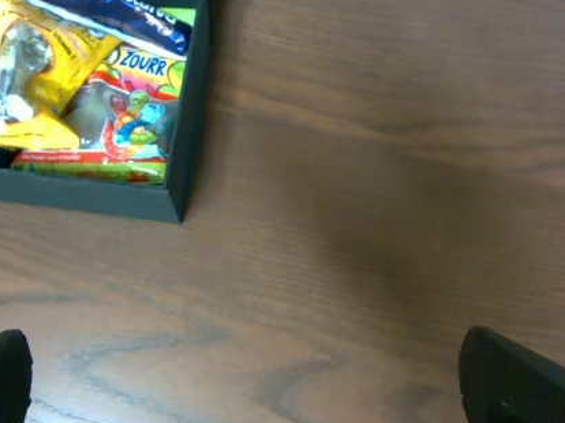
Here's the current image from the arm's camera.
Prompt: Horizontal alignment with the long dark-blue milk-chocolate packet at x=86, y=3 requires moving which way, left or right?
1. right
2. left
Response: 2.

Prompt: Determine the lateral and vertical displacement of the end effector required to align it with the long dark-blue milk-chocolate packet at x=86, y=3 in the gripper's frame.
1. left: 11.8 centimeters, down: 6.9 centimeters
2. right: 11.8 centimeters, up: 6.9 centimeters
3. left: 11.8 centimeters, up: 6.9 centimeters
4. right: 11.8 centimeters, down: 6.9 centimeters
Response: 3.

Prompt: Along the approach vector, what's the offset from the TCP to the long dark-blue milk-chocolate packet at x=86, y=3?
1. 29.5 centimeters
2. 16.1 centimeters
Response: 1.

